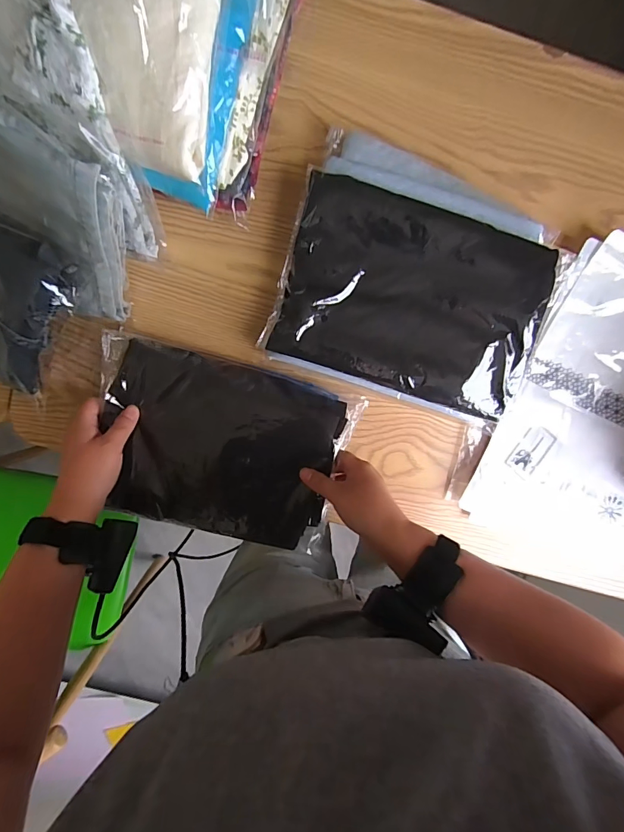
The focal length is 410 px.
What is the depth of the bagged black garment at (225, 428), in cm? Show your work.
Edges: (102, 365), (350, 427)
Actual size ≈ 28.0 cm
Size in the image = √((350 − 102)² + (427 − 365)²) = 256 px
Distance from the camera = focal length × actual size / size in the image = 410 × 28.0 / 256 = 44.8 cm
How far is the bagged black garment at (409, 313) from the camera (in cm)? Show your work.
Edges: (287, 255), (536, 339)
Actual size ≈ 27.6 cm
Size in the image = √((536 − 287)² + (339 − 255)²) = 263 px
Distance from the camera = focal length × actual size / size in the image = 410 × 27.6 / 263 = 43.0 cm
